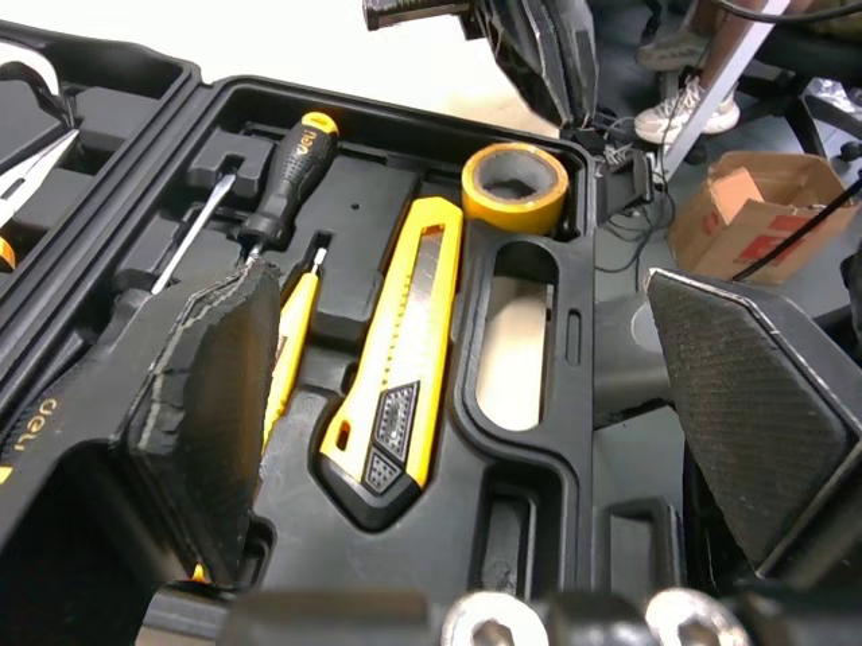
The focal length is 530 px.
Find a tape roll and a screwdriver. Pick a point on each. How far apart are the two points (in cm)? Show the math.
Tape roll: pixel (513, 182), depth ≈ 24.4 cm
Screwdriver: pixel (303, 155), depth ≈ 23.6 cm
Gap across the image ≈ 9.6 cm
Depth gap = 24.4 − 23.6 = 0.8 cm
Total distance = √(gap across the image² + depth gap²) = √(9.6² + 0.8²) = 9.6 cm
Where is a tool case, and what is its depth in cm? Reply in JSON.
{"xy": [501, 521], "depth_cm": 17.4}
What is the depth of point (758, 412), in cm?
7.0
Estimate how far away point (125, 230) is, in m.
0.20
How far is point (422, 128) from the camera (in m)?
0.26
